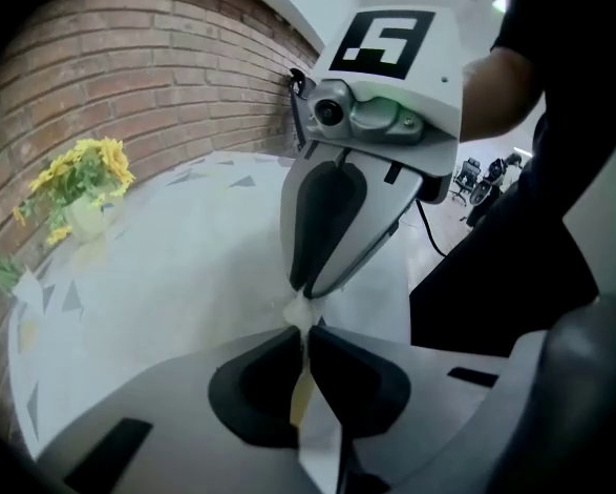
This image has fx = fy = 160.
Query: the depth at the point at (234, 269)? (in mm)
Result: Approximately 152 mm.
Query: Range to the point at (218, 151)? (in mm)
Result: Approximately 492 mm.
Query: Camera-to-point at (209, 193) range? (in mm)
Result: Approximately 262 mm.
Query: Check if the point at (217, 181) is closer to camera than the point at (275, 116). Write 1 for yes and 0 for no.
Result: 1
